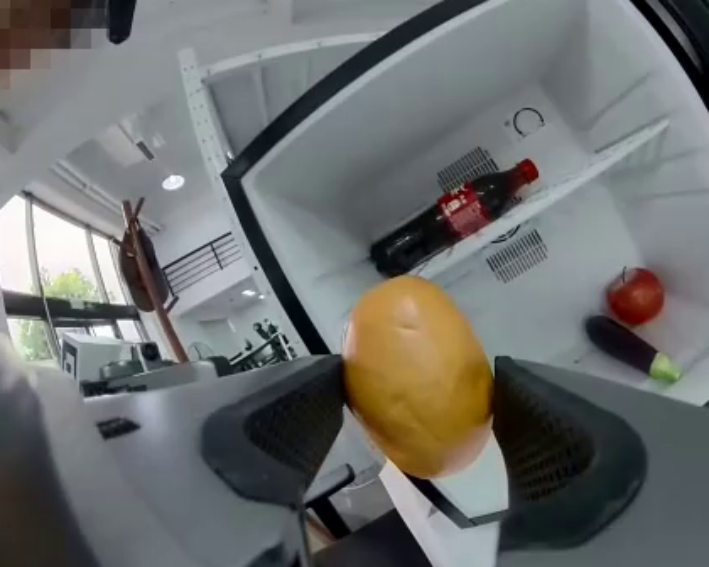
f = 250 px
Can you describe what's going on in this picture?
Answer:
A gripper is holding a rounded, orange-yellow object in front of an open fridge with a few food and drink items inside. Behind it is a bright indoor space with large windows, a ceiling light and an upper level with a railing.
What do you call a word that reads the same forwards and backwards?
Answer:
A palindrome
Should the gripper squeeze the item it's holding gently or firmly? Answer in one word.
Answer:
Gently
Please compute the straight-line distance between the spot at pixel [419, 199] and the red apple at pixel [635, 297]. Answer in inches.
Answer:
13.3in
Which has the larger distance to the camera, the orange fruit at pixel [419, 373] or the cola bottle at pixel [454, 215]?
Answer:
the cola bottle
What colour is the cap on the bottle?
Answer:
Red
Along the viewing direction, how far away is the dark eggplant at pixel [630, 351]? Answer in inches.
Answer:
7.8in
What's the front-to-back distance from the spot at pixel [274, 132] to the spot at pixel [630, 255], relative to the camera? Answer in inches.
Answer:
1.8in
